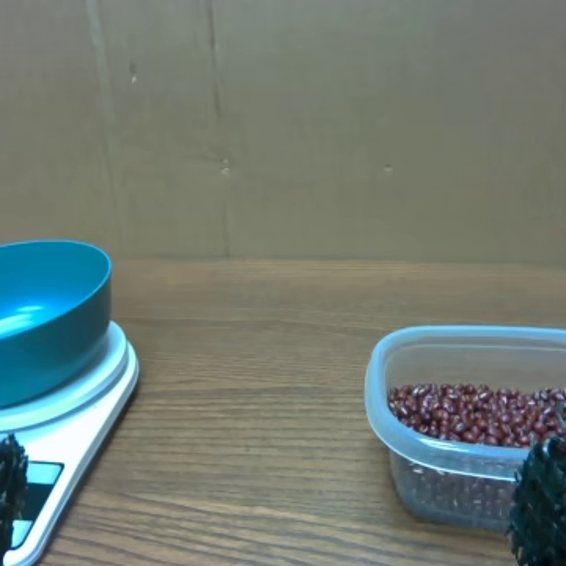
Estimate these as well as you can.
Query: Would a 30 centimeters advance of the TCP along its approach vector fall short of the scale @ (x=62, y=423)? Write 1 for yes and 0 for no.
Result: 0
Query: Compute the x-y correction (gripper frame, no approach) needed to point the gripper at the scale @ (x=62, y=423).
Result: left by 14.7 centimeters, then down by 16.0 centimeters
